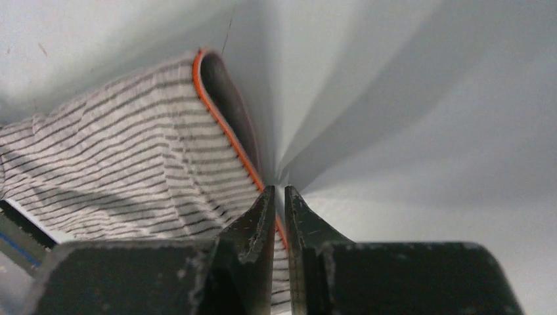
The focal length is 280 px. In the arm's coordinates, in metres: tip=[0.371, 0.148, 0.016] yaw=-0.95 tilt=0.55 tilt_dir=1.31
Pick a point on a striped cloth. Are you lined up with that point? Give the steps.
Striped cloth: pixel (122, 168)
Where the gripper would land: (282, 187)
Error right in the image ≈ -0.107 m
Error up in the image ≈ -0.005 m (as if seen from straight overhead; perspective puts the point's pixel above the landing spot)
Image right, in the arm's axes = (cos(yaw), sin(yaw)) = (cos(-0.95), sin(-0.95)) = (0.582, -0.813)
Image up, in the arm's axes = (-sin(yaw), cos(yaw)) = (0.813, 0.582)
Move = error right × image right + error up × image up = -0.107 × (0.582, -0.813) + (-0.005) × (0.813, 0.582) = (-0.066, 0.084) m
New position = tip + move = (0.371, 0.148) + (-0.066, 0.084) = (0.305, 0.232) m
Distance to move = √((-0.066)² + 0.084²) = 0.107 m
Lined up (within 0.02 m)? 0.107 ≥ 0.02, so no
